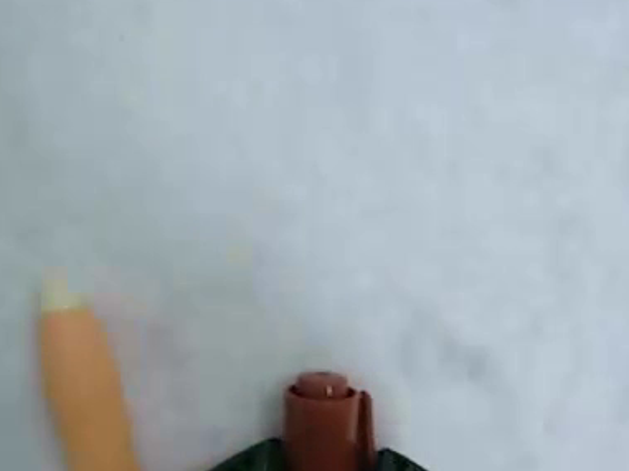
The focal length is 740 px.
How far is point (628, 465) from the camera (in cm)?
14.4
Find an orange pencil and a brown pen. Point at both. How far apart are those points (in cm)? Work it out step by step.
Orange pencil: at (80, 374), depth ~ 13.2 cm
Brown pen: at (326, 412), depth ~ 12.3 cm
Difference across the image ~ 4.4 cm
Depth difference = 13.2 - 12.3 = 0.9 cm
Distance = sqrt(difference across the image**2 + depth difference**2) = sqrt(4.4**2 + 0.9**2) = 4.5 cm
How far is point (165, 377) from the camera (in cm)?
14.0
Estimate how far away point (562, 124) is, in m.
0.129
